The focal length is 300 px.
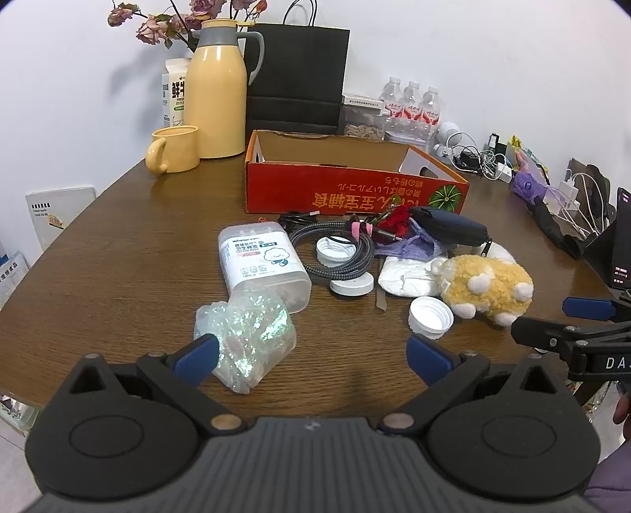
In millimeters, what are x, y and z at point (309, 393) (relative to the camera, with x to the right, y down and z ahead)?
(-3, 89, 188)

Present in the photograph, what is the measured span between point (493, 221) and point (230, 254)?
477mm

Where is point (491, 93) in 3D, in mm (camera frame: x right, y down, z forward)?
(594, -568, 729)

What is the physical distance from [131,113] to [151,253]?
709mm

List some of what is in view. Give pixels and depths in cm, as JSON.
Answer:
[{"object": "black paper bag", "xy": [296, 75], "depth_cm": 61.2}, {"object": "open red cardboard box", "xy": [355, 193], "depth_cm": 38.0}, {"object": "yellow thermos", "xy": [217, 91], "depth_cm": 49.3}, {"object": "glittery plastic bag", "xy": [247, 339], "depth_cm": 15.5}, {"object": "yellow mug", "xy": [174, 150], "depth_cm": 47.1}, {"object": "cotton swab box", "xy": [262, 261], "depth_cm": 23.3}]

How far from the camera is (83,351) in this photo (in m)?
0.179

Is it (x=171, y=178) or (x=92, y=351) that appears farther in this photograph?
(x=171, y=178)

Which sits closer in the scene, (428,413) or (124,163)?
(428,413)

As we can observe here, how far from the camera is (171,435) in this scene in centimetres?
5.0

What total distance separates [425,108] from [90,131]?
3.506 ft

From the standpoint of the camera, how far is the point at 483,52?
2.118ft

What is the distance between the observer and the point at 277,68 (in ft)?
1.975

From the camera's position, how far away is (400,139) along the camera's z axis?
0.703 m

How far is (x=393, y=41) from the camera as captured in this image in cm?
64.4

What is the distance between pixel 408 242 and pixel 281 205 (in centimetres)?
16.9

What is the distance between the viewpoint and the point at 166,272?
0.272 m

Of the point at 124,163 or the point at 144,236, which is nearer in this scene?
the point at 144,236

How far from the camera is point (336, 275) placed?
0.263 metres
